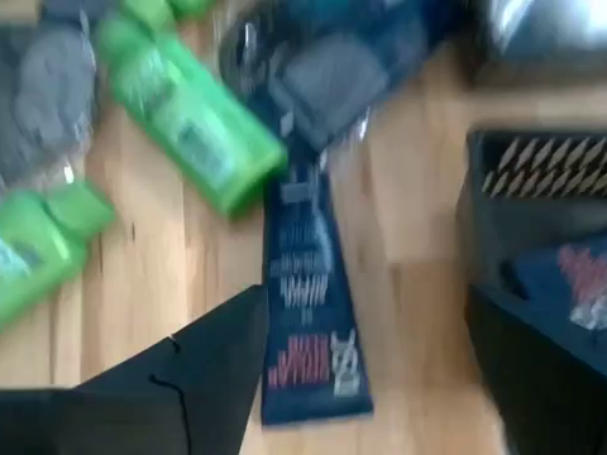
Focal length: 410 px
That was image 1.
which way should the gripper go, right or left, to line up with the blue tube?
Right
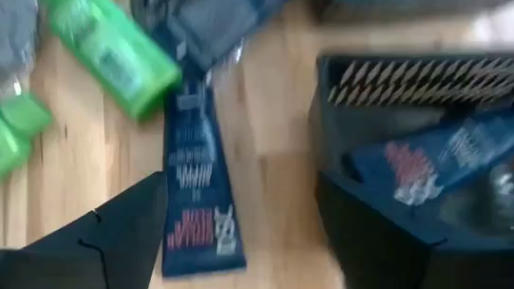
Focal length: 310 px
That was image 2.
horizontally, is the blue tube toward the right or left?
Right
